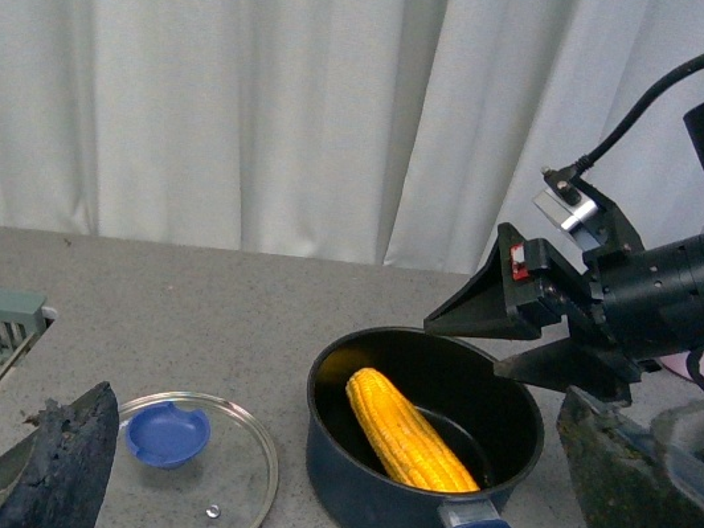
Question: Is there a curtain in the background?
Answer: Yes, a pale one

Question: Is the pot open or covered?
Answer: The pot is open, with its lid off.

Question: The gripper needs to line up with the pot located at (x=379, y=502); what side-to-side move does that take?
Answer: The lateral move that lines the hand up with the pot located at (x=379, y=502) is 50 mm to the right.

Question: Gripper vs the pot located at (x=379, y=502) in the camera picture: move up or move down to point straight at it?
Answer: Pointing the TCP at the pot located at (x=379, y=502) means moving it in the image down.

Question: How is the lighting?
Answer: Soft and fairly even

